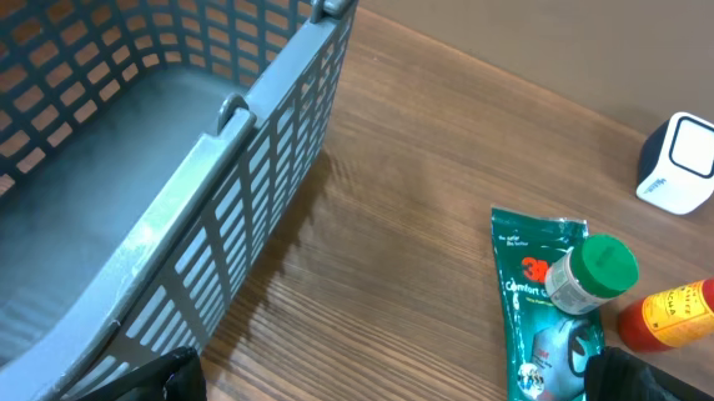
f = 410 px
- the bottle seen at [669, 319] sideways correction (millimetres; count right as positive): +283
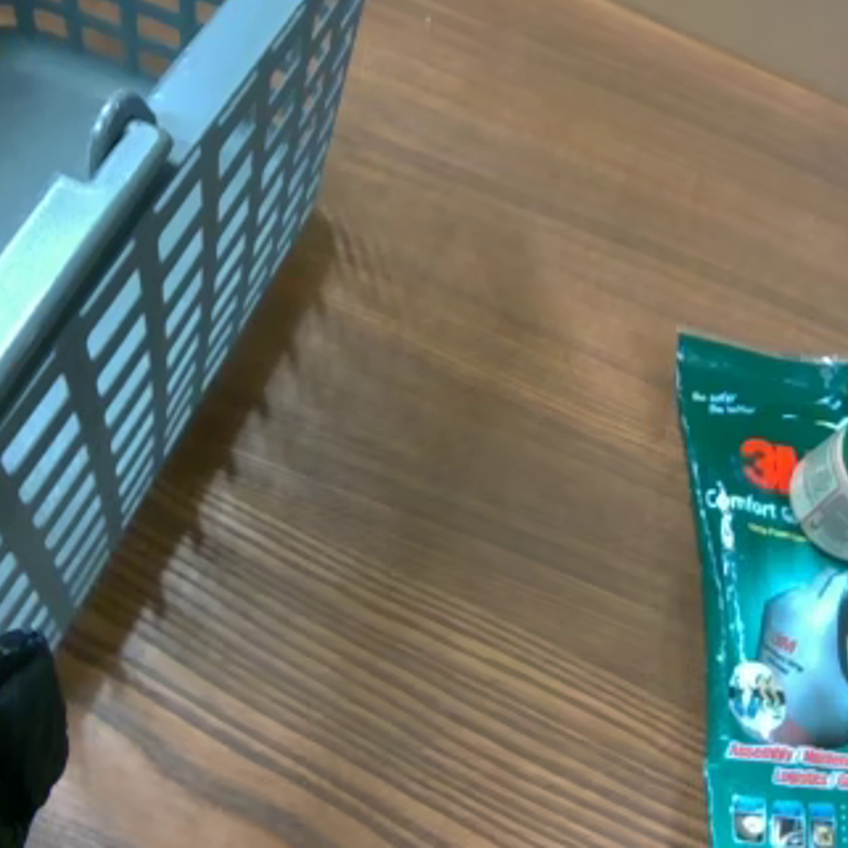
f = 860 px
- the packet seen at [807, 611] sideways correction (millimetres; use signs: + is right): +172
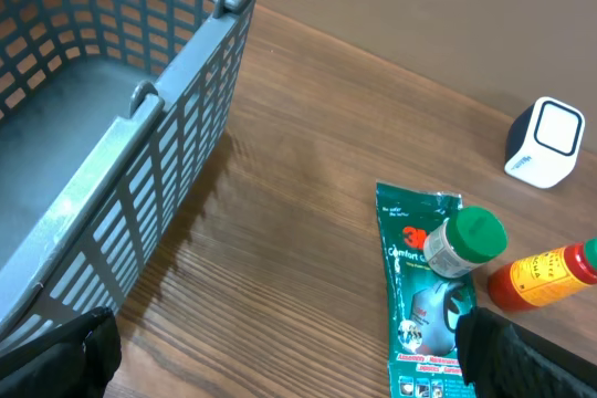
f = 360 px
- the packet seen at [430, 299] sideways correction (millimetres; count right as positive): +172
